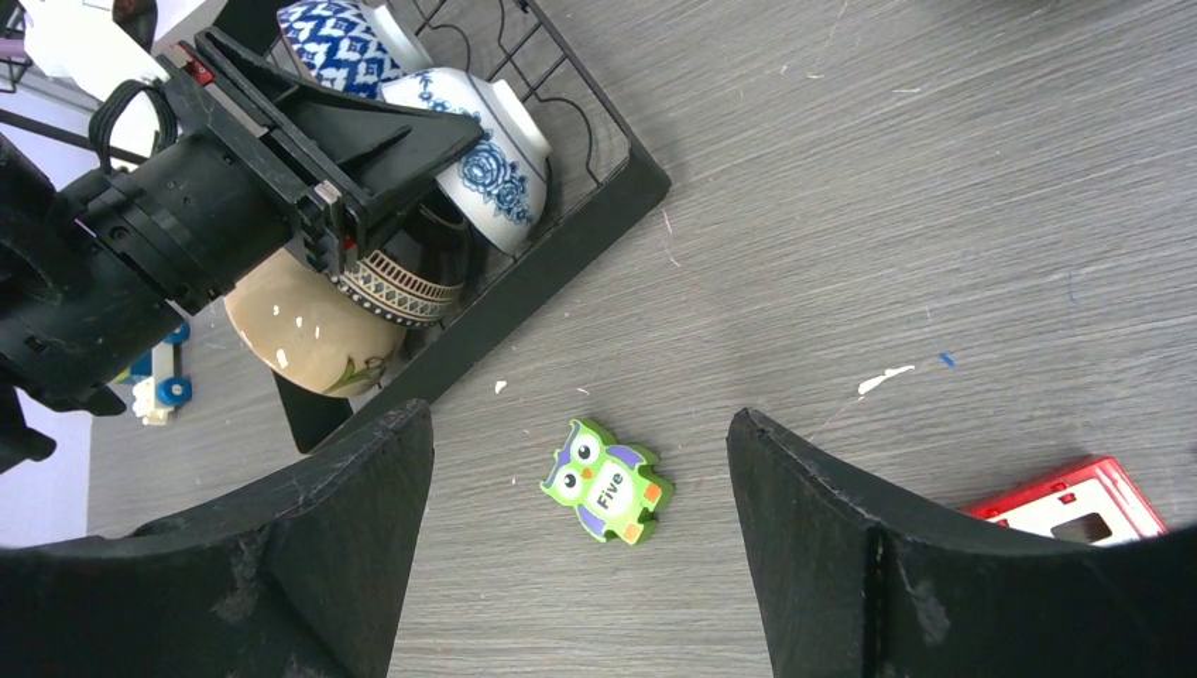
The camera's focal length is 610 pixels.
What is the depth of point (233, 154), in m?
0.239
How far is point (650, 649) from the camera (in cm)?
33.7
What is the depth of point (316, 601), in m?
0.086
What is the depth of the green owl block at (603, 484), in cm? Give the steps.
Physical span ≈ 6.6 cm
Edges: (556, 460), (655, 512)
Span in pixels = √((655 - 556)² + (512 - 460)²) = 112 px
Distance from the camera = focal length · physical span / span in pixels = 610 · 6.6 / 112 = 35.9 cm
